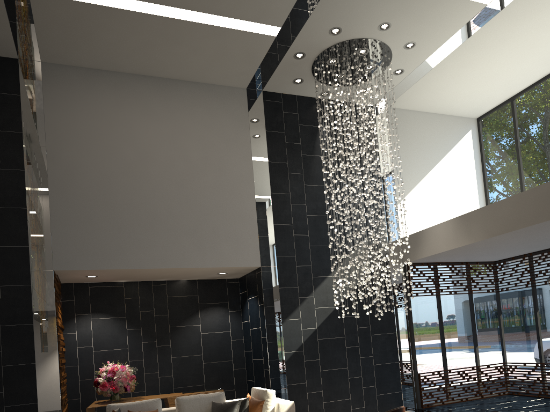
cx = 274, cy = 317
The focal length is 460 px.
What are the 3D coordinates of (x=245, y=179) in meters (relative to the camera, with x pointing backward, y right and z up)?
(-7.92, -0.51, 2.35)

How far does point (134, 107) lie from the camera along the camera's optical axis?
733 centimetres

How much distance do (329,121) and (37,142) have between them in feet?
16.3

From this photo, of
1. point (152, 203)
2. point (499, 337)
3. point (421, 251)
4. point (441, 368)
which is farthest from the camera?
point (499, 337)

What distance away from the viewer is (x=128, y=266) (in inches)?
280

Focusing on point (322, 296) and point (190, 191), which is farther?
point (322, 296)

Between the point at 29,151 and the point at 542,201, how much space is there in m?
7.21

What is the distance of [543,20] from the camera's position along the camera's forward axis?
22.6 ft

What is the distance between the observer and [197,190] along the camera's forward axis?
25.0ft

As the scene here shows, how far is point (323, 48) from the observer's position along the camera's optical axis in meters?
7.11

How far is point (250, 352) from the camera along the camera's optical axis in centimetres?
869

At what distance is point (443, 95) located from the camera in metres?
8.87

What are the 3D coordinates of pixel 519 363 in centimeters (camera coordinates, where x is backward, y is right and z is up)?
(-929, 490, -93)

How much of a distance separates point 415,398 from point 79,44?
8033mm

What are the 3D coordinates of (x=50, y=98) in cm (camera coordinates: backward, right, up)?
(-689, -334, 326)

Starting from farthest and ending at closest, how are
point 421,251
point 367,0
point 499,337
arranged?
point 499,337, point 421,251, point 367,0

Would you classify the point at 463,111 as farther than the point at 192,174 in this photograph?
Yes

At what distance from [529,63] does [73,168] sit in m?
7.81

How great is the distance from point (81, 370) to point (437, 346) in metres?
6.63

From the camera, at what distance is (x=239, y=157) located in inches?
312

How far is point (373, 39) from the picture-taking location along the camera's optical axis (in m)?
7.00

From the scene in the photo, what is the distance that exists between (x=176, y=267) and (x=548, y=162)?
7.02 meters

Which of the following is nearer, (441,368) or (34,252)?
(34,252)
